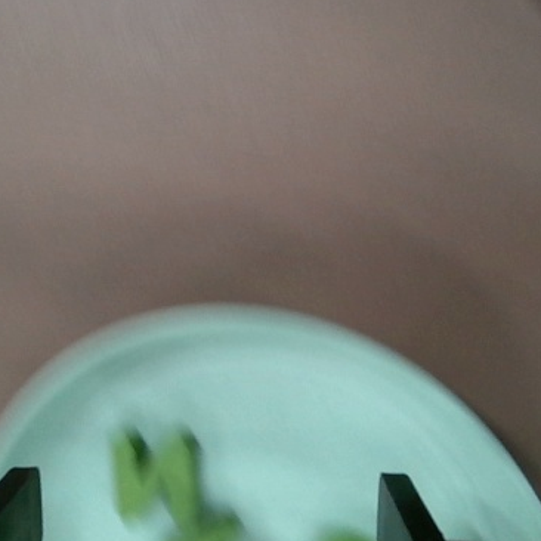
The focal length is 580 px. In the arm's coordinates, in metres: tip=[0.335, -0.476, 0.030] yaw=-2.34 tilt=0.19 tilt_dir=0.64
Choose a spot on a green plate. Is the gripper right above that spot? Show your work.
Green plate: at (299, 408)
Going straight down, the gripper lands at: (234, 459)
Error right in the picture ≈ 0.022 m
Error up in the picture ≈ 0.019 m
Picture right, in the arm's axes = (cos(yaw), sin(yaw)) = (cos(-2.34), sin(-2.34)) = (-0.696, -0.718)
Picture up, in the arm's axes = (-sin(yaw), cos(yaw)) = (0.718, -0.696)
Move = error right * picture right + error up * picture up = 0.022 * (-0.696, -0.718) + 0.019 * (0.718, -0.696) = (-0.002, -0.029) m
Target = tip + move = (0.335, -0.476) + (-0.002, -0.029) = (0.333, -0.505) m
Length of the move = sqrt((-0.002)^2 + (-0.029)^2) = 0.029 m
Lined up (within 0.02 m)? 0.029 >= 0.02, so no
